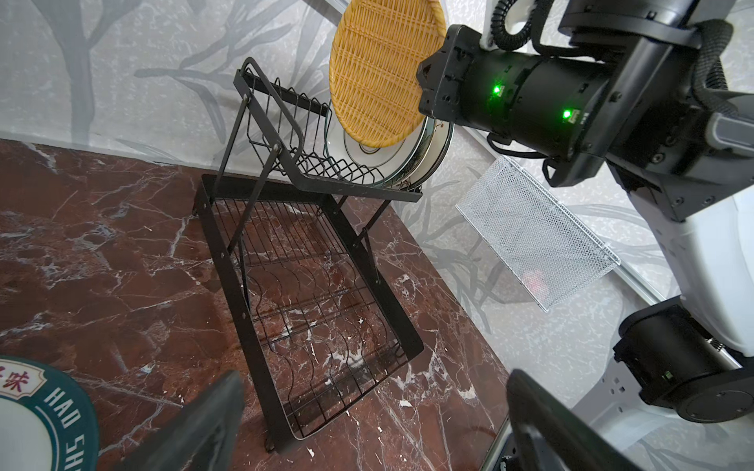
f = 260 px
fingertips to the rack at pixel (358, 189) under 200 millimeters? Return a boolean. False
